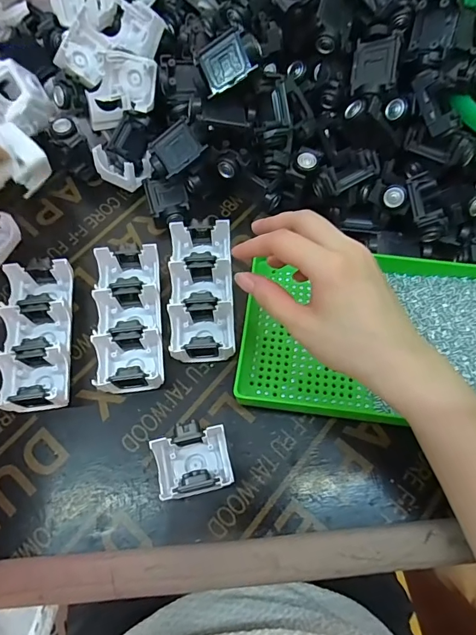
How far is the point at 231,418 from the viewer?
0.368 metres

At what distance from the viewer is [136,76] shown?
43.6 centimetres

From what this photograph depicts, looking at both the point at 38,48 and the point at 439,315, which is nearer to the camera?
the point at 439,315

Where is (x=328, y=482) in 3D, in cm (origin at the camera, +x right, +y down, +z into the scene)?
(7.4, 13.4, 34.5)

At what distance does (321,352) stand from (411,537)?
175 mm

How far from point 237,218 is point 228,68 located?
141mm

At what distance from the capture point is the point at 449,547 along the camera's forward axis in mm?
312

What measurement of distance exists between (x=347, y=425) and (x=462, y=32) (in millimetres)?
379

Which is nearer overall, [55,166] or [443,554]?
[443,554]

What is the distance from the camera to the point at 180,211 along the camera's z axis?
0.429m

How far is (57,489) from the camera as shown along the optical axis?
345mm

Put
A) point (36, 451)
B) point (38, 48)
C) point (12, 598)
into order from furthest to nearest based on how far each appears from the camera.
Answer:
point (38, 48) → point (36, 451) → point (12, 598)

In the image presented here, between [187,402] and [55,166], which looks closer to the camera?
[187,402]

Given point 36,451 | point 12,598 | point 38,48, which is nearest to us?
point 12,598

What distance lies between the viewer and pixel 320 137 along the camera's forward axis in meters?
0.425

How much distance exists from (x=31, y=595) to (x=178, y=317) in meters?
0.238

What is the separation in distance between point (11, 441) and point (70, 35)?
0.390 meters

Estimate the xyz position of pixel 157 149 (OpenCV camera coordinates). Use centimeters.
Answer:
(-8.0, -16.8, 42.2)

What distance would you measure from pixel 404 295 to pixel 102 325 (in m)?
0.278

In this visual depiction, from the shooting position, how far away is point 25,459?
1.160 feet

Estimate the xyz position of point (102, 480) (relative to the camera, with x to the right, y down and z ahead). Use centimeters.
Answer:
(-11.1, 13.4, 34.7)

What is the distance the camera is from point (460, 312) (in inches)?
14.75

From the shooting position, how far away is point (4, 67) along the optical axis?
1.356 ft
